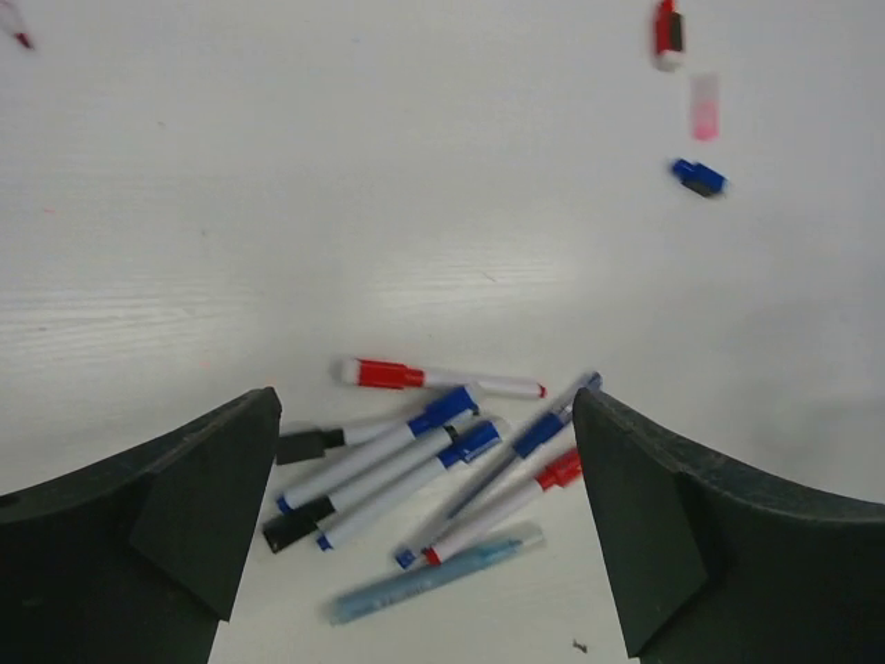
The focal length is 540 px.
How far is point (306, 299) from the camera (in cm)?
26.1
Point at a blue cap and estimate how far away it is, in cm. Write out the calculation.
Position in the image: (699, 176)
Opposite edges: (672, 163), (724, 192)
Size in pixels = √((724 − 672)² + (192 − 163)²) = 60 px
Actual size ≈ 3.8 cm
Distance from the camera = focal length × actual size ÷ size in pixels = 540 × 3.8 ÷ 60 = 34.2 cm
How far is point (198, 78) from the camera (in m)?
0.246
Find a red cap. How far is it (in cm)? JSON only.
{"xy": [668, 33], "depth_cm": 32.3}
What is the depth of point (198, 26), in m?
0.246
